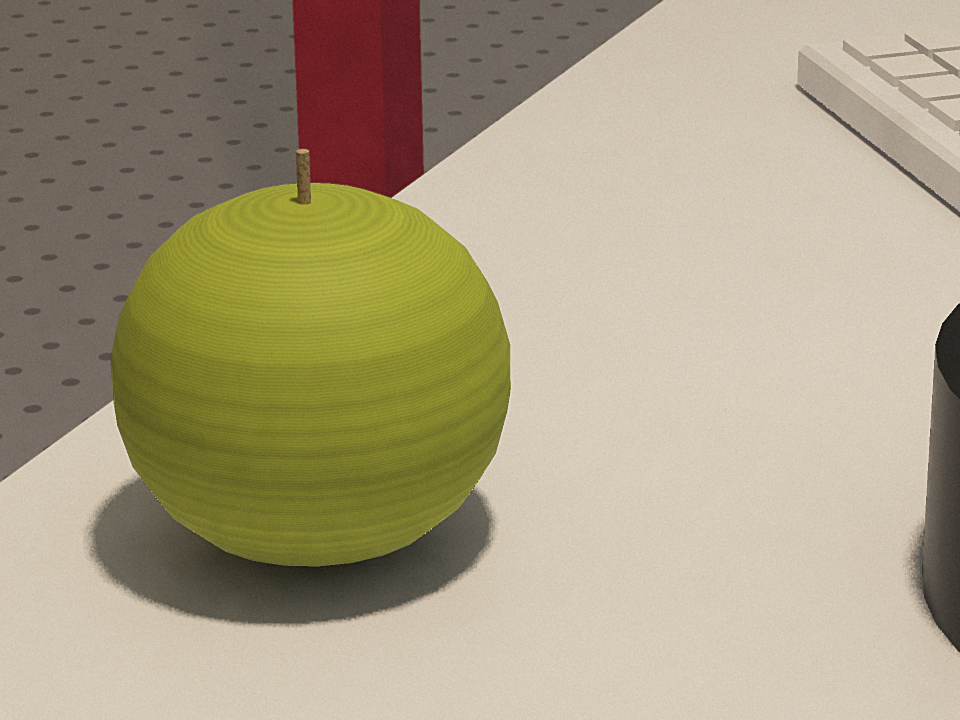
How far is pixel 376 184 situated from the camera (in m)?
2.01

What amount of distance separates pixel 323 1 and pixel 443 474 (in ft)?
4.89

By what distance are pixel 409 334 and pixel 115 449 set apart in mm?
109

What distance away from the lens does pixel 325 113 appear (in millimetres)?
2008

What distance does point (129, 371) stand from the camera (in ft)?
1.69

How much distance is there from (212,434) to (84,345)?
2014 mm

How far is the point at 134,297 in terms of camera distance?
52.0 cm

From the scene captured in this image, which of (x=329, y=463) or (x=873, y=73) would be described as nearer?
(x=329, y=463)

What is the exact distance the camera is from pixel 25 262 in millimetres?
2674

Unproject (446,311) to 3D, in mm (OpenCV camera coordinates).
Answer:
(-6, -9, 508)

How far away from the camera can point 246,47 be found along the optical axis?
3287 millimetres

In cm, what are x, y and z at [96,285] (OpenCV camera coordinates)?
(-36.4, -7.1, 261.9)

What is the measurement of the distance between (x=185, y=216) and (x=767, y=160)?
6.808 ft

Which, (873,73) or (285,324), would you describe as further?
(873,73)

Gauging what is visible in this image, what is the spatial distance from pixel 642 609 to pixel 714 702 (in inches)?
1.40

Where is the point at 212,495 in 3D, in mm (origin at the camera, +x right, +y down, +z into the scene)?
(-49, 25, 507)

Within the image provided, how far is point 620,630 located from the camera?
0.51 m

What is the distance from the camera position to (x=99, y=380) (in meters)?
2.42

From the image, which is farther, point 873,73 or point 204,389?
point 873,73

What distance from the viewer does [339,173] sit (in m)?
2.02

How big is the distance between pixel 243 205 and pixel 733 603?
0.12 m
